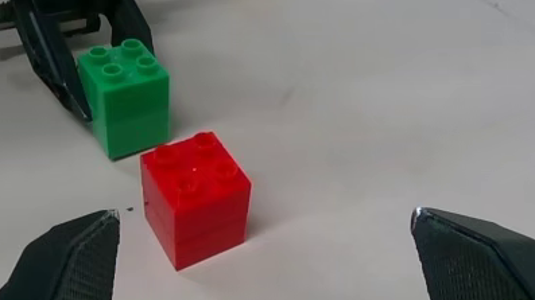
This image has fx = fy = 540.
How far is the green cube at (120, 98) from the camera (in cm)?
23.6
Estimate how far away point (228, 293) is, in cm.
20.5
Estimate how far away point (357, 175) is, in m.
0.25
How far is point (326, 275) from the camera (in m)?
0.21
